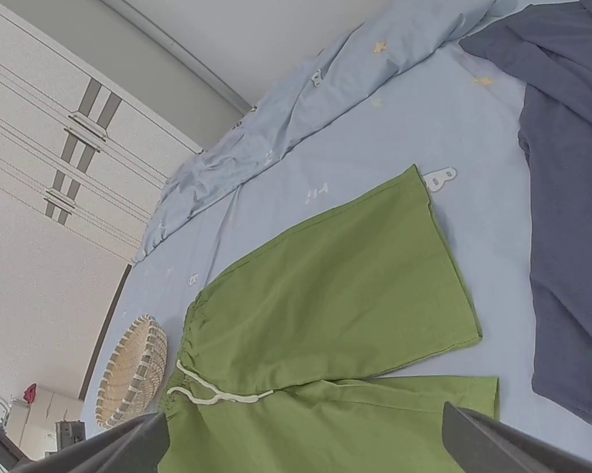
The camera is separated from the point at (96, 105) by 49.4 in.
The distance between the lens and the point at (135, 462) is 2.4 in.
The point at (189, 256) is at a depth of 33.1 in.
